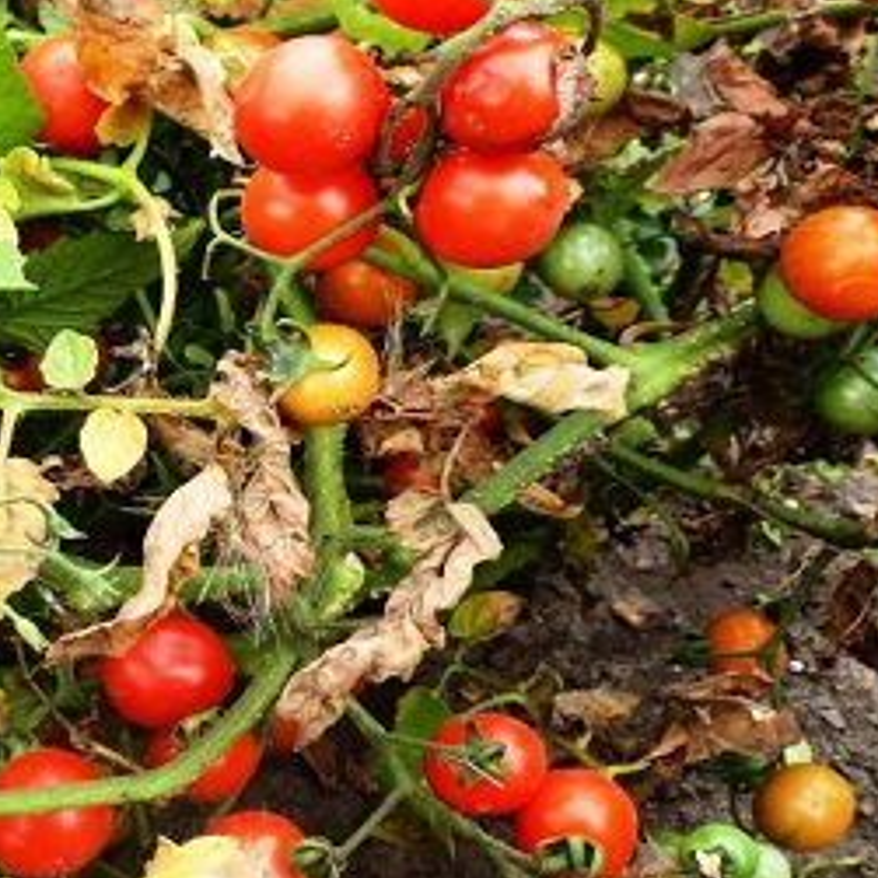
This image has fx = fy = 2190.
The small cherry tomato at pixel (47,827) appears at a camera distance of 42.1 centimeters.
